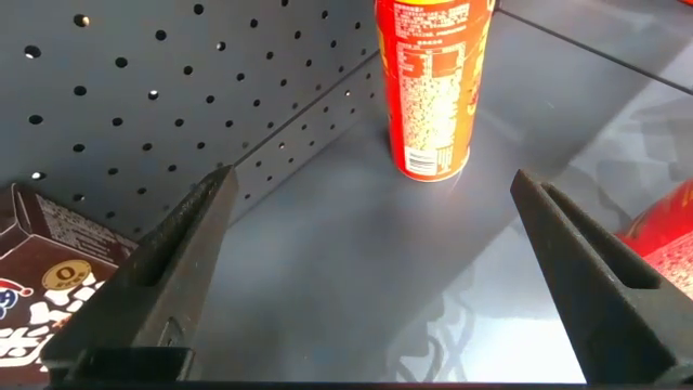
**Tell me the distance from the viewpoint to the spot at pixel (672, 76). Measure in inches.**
From where the picture was taken, the spot at pixel (672, 76) is about 12 inches away.

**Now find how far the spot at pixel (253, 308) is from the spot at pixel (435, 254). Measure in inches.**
Taking depth into account, the spot at pixel (435, 254) and the spot at pixel (253, 308) are 5 inches apart.

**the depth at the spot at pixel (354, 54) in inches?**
The distance between the camera and the spot at pixel (354, 54) comes out to 10 inches.

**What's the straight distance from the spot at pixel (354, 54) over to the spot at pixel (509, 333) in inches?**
A string stretched from the spot at pixel (354, 54) to the spot at pixel (509, 333) would measure 9 inches.

